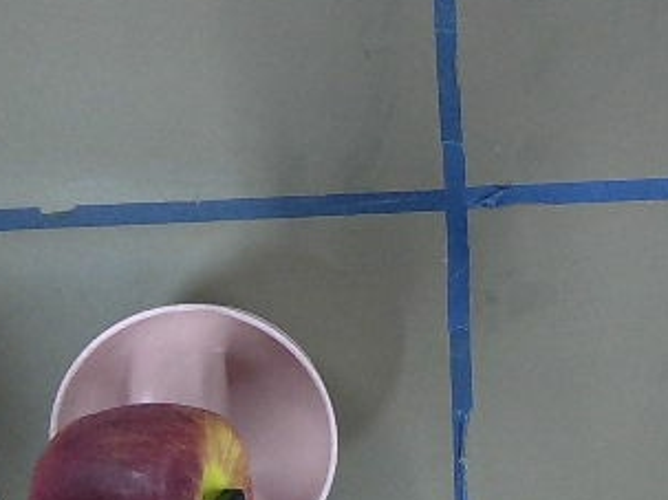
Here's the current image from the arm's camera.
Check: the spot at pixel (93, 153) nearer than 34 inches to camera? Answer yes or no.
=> Yes
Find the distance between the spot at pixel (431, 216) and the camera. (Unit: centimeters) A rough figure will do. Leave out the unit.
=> 47
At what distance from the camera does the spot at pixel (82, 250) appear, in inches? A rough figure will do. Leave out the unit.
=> 19
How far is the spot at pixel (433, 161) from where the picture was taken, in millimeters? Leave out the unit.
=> 463
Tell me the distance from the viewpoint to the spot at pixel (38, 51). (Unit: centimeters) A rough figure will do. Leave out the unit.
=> 47
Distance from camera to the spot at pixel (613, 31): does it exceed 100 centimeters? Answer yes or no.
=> No
